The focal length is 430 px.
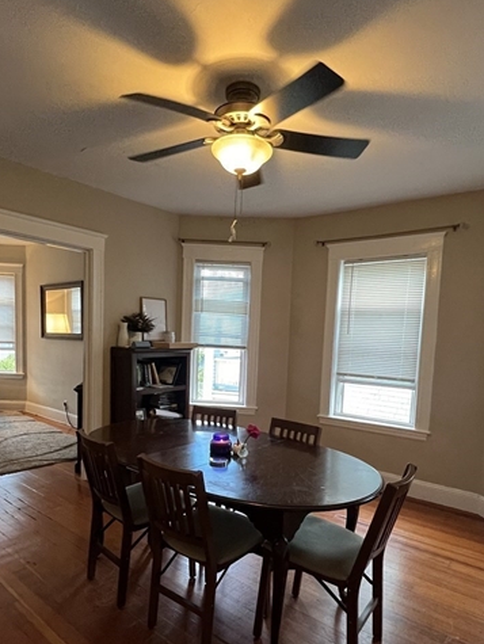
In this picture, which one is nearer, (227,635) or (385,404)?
(227,635)

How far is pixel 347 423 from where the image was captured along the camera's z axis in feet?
14.2

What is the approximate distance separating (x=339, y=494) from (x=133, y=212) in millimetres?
3391

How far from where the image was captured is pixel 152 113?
256 cm

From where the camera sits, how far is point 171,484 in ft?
5.85

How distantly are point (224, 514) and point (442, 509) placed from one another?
2512 mm

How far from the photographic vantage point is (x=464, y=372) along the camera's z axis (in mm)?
3836

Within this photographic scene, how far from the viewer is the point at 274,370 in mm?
4704

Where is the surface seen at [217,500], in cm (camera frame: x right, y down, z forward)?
(-11, 78, 176)

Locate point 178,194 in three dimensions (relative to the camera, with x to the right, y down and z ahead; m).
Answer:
(-0.58, -1.11, 4.04)

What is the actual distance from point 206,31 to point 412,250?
111 inches

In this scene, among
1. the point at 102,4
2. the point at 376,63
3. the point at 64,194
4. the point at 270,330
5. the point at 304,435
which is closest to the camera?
the point at 102,4

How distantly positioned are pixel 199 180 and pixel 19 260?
4.50 metres

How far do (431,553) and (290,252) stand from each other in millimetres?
3116

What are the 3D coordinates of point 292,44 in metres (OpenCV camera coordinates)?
(0.20, -1.14, 1.98)

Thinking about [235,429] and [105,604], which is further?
[235,429]

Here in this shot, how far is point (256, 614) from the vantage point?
1.90 m

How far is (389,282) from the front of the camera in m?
4.24

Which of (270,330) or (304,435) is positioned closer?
(304,435)

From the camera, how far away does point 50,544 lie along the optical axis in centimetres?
267

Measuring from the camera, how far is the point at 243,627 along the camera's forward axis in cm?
199

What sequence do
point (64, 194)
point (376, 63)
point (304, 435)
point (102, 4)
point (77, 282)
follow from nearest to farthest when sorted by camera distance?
point (102, 4), point (376, 63), point (304, 435), point (64, 194), point (77, 282)

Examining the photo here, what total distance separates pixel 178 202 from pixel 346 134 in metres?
1.93
